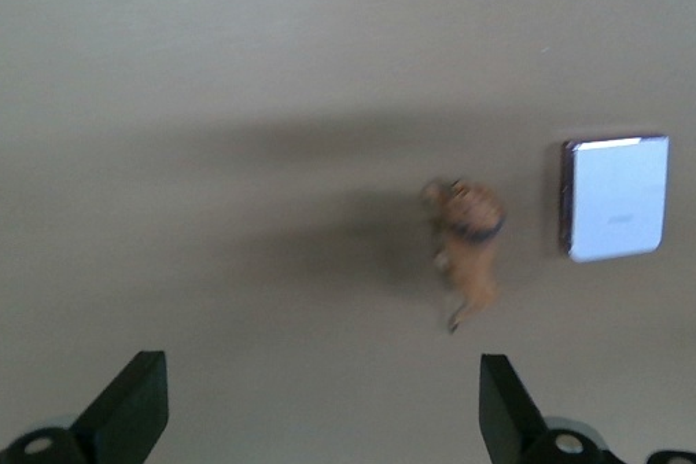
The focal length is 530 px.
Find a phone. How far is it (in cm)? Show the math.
Location: (615, 179)
Edges: (615, 139), (615, 257)
Size in the image = 257 − 139 = 118 px
Real size ≈ 8.7 cm
Depth = focal length × real size / size in the image = 530 × 8.7 / 118 = 39.1 cm
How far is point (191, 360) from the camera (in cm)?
36.8
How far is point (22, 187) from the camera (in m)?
0.33
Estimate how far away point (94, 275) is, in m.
0.35
